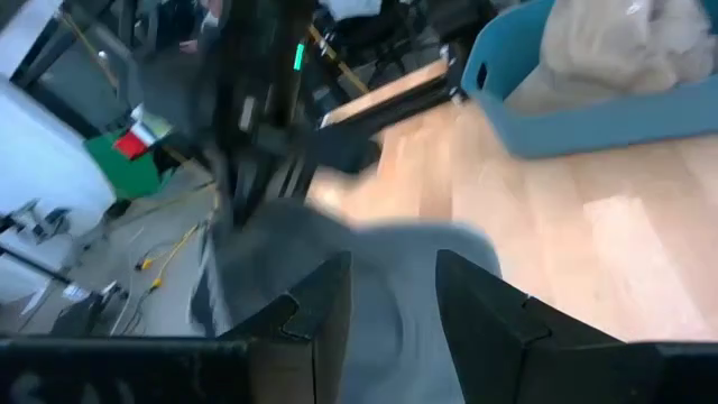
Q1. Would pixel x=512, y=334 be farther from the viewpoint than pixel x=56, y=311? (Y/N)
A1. N

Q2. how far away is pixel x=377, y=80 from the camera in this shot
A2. 2.96 m

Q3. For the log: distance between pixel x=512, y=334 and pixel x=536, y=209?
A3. 0.38 m

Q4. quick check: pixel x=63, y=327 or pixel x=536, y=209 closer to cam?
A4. pixel x=536, y=209

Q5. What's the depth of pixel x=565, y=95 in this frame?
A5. 0.38 m

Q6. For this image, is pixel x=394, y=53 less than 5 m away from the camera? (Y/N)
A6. Y

